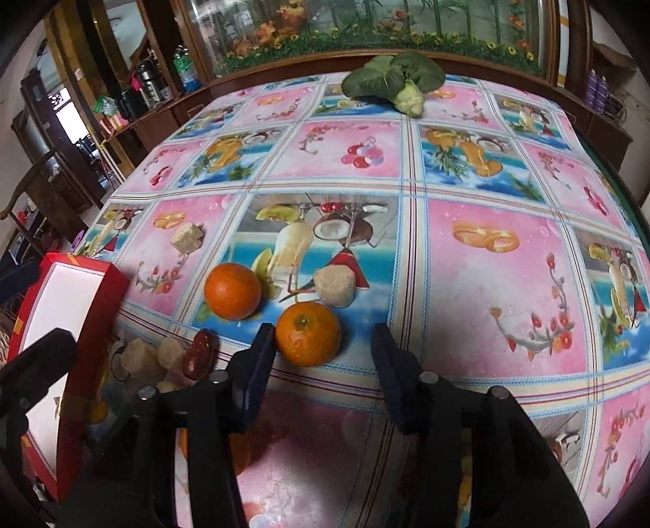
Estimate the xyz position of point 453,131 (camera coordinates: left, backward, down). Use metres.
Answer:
(-0.154, -0.232, -0.159)

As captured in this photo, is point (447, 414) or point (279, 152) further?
point (279, 152)

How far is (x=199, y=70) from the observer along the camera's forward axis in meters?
0.915

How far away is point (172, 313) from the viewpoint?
0.517ft

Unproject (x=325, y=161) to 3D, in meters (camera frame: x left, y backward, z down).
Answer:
(-0.003, -0.224, -0.101)

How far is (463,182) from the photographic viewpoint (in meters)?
0.179

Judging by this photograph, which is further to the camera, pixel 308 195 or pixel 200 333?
pixel 308 195

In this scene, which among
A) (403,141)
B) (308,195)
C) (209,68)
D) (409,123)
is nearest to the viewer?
(308,195)

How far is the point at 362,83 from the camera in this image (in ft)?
0.886

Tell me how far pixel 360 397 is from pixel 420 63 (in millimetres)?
370

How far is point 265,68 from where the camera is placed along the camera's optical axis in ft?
2.919

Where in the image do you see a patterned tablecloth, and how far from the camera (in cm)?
[487, 284], 12.8 cm

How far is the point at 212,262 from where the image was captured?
17.7cm

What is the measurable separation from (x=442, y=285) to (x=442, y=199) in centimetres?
7.7

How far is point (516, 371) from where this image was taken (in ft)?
0.316

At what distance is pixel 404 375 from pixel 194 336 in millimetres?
130

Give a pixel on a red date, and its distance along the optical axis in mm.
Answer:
(199, 351), 124 mm

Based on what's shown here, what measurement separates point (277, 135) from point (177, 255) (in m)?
0.194

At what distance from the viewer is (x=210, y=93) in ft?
3.407

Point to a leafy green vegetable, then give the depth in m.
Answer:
(394, 81), 0.237 m
